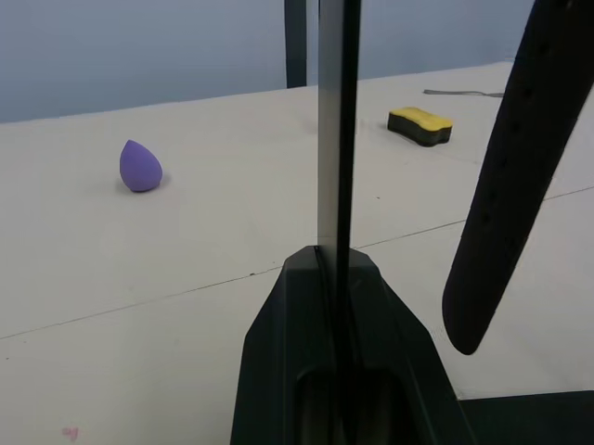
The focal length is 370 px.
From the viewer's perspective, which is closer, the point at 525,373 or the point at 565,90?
the point at 565,90

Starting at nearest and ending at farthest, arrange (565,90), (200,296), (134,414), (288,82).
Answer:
1. (565,90)
2. (134,414)
3. (200,296)
4. (288,82)

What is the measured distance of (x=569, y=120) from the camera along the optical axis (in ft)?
0.20

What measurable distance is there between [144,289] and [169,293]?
17 mm

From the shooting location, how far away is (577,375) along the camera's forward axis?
0.517ft

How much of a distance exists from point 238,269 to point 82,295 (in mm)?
93

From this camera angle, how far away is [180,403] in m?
0.16

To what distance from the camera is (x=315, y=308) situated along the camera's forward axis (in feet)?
0.22

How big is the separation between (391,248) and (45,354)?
0.20 meters

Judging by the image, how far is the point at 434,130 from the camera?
36.7 centimetres

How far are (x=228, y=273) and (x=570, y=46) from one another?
0.20 metres

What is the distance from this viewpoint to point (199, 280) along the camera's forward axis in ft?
0.73

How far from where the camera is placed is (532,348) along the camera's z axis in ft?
0.56

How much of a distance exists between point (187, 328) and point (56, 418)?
0.213 feet

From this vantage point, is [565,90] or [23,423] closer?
[565,90]

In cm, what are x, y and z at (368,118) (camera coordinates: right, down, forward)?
(9.2, -13.0, 44.9)

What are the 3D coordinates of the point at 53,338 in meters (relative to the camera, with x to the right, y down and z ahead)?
(-0.126, 0.061, 0.192)

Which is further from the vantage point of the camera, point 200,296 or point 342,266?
point 200,296

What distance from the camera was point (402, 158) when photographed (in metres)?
0.35

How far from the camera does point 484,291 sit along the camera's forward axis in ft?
0.26

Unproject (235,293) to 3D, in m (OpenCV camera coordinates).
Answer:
(-0.034, 0.040, 0.213)

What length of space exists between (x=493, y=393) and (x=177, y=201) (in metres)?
0.25

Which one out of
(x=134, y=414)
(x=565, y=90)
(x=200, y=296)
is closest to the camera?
(x=565, y=90)
